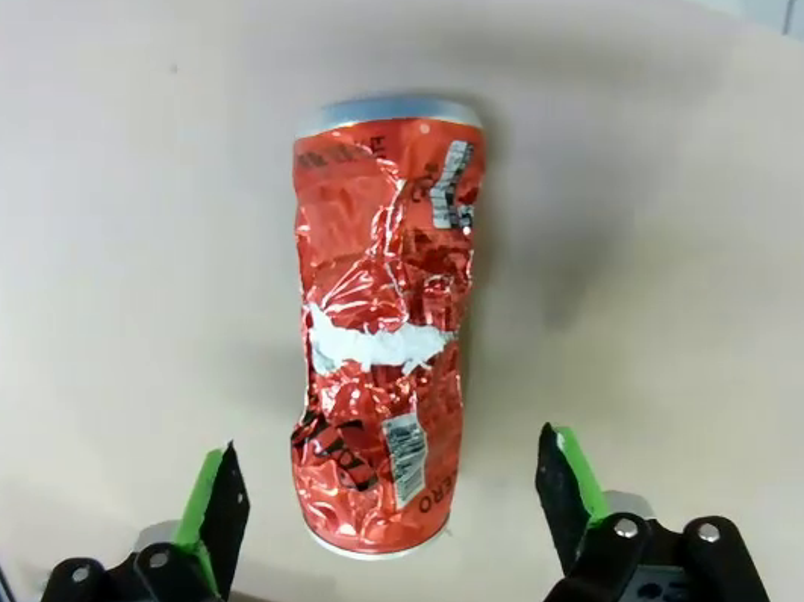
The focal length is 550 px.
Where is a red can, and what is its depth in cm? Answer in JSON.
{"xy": [382, 381], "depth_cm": 14.5}
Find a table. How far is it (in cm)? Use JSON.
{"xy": [67, 223], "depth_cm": 19.7}
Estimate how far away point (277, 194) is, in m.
0.173
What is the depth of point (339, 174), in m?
0.136
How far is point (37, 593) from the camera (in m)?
0.299
